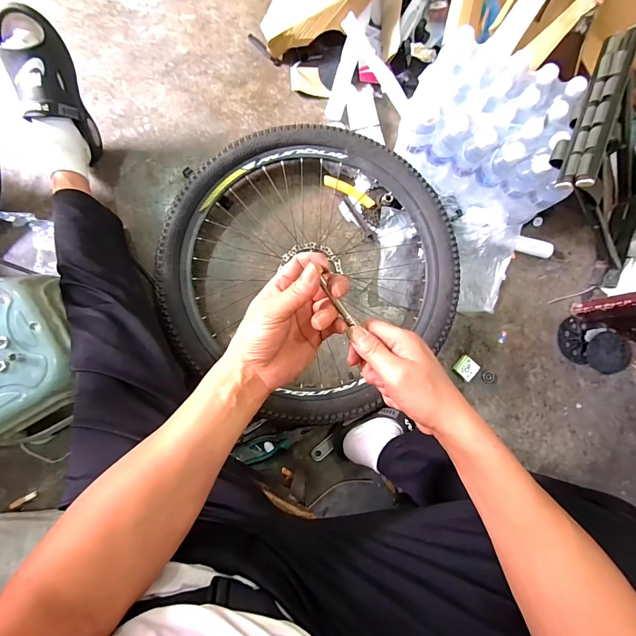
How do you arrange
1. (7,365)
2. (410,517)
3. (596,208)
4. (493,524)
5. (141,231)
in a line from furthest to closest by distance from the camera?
1. (141,231)
2. (596,208)
3. (7,365)
4. (410,517)
5. (493,524)

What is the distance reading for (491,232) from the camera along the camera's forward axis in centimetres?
80.4

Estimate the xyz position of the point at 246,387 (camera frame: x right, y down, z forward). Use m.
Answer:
(-0.069, 0.067, 0.327)

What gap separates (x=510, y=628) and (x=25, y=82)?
106.8 cm

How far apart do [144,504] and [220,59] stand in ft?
3.280

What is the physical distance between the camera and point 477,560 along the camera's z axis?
35.1 cm

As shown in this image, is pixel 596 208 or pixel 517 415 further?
pixel 517 415

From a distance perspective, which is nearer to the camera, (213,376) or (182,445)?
(182,445)

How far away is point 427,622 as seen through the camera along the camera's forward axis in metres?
0.336

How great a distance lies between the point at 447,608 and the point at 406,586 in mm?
41

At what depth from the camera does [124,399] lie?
1.523 ft

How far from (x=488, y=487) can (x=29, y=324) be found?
2.208 ft

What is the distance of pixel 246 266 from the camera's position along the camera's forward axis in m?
0.809

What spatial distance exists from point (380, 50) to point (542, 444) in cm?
106.0

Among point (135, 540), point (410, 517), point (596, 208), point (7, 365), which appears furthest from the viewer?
point (596, 208)

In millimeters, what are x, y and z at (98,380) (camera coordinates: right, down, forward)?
(-308, 87, 476)

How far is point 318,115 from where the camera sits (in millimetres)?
858

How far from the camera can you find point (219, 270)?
2.623 ft

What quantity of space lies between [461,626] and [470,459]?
18.0 cm

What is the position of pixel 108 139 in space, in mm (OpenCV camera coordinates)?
(-498, -425, 806)

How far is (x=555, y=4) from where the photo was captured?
816mm

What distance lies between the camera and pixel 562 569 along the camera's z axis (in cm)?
27.3

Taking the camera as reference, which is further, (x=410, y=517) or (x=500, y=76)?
(x=500, y=76)
